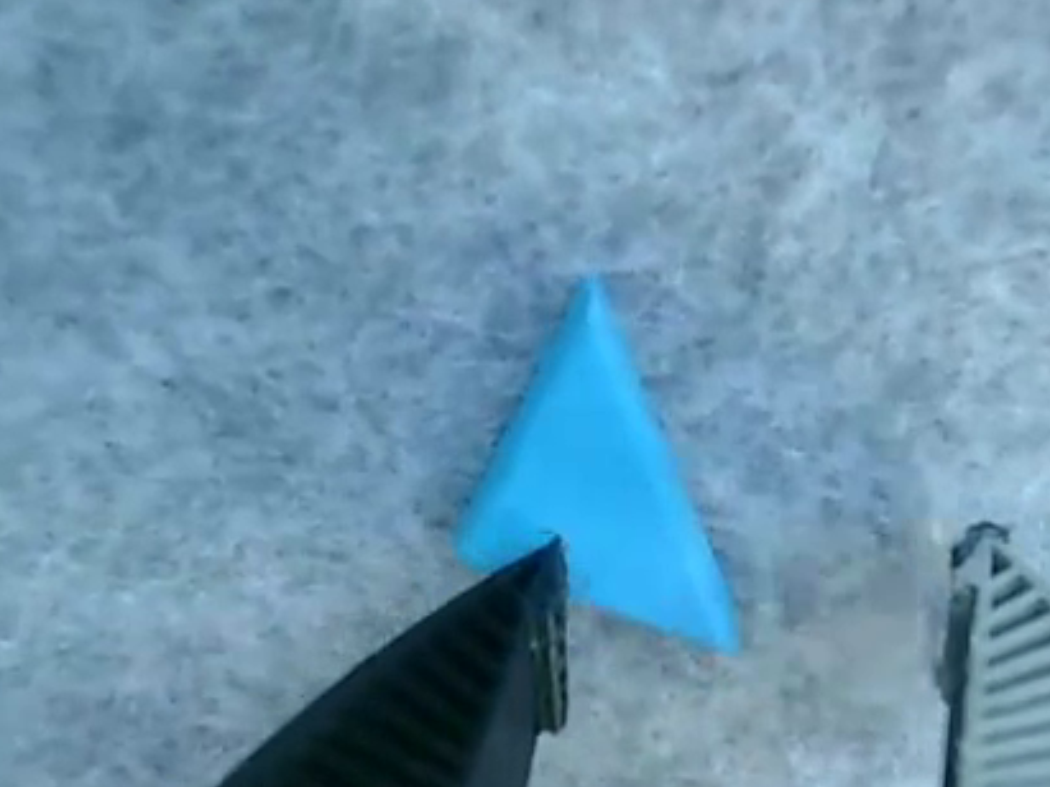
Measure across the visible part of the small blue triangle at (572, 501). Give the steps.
True size ≈ 2.6 cm
Edge pixels: (459, 548), (676, 458)
Size in pixels = sqrt((676 - 459)^2 + (548 - 458)^2) = 235 px
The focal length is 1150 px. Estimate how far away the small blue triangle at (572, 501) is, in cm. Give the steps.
Distance from the camera = focal length * true size / size in pixels = 1150 * 2.6 / 235 = 12.7 cm
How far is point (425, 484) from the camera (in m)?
0.124
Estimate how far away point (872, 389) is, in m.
0.121
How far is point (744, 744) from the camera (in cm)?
14.8
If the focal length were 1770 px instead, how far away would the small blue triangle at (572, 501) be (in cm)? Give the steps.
Distance from the camera = focal length * true size / size in pixels = 1770 * 2.6 / 235 = 19.6 cm
